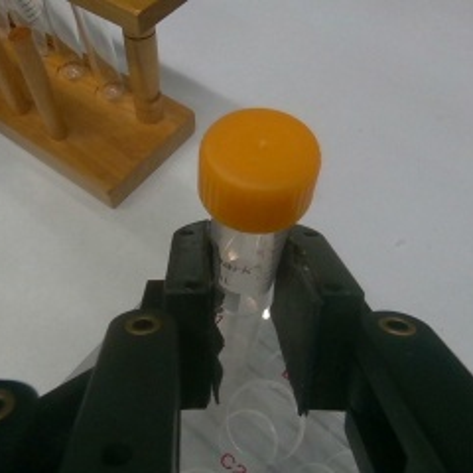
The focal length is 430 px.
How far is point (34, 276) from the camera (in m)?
0.191
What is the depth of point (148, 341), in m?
0.067
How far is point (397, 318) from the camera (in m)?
0.073
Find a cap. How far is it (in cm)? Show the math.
Position in the image: (259, 146)
Endpoints: (260, 109), (260, 231)
Apparent size = 231 − 109 = 122 px
Real size ≈ 1.8 cm
Depth = focal length × real size / apparent size = 430 × 1.8 / 122 = 6.3 cm
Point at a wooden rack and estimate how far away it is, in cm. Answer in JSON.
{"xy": [105, 140], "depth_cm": 21.6}
